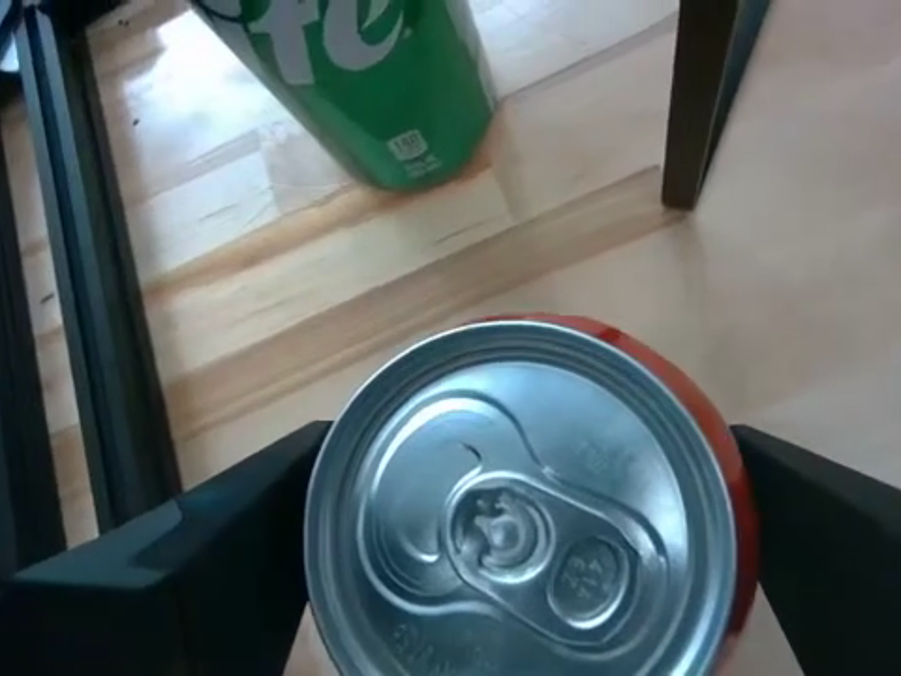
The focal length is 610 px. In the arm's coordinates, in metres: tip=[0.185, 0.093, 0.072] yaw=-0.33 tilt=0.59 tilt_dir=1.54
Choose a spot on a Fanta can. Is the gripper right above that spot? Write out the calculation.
Fanta can: pixel (524, 517)
Spot straight below the gripper: (531, 449)
Gap right in the image ~ 0.002 m
Gap up in the image ~ -0.010 m
Image right, in the arm's axes = (cos(yaw), sin(yaw)) = (cos(-0.33), sin(-0.33)) = (0.946, -0.324)
Image up, in the arm's axes = (-sin(yaw), cos(yaw)) = (0.324, 0.946)
Move = gap right * image right + gap up * image up = 0.002 * (0.946, -0.324) + (-0.010) * (0.324, 0.946) = (-0.001, -0.010) m
New position = tip + move = (0.185, 0.093) + (-0.001, -0.010) = (0.184, 0.083) m
Length of the move = sqrt((-0.001)**2 + (-0.010)**2) = 0.010 m
Lined up (within 0.02 m)? 0.010 < 0.02, so yes
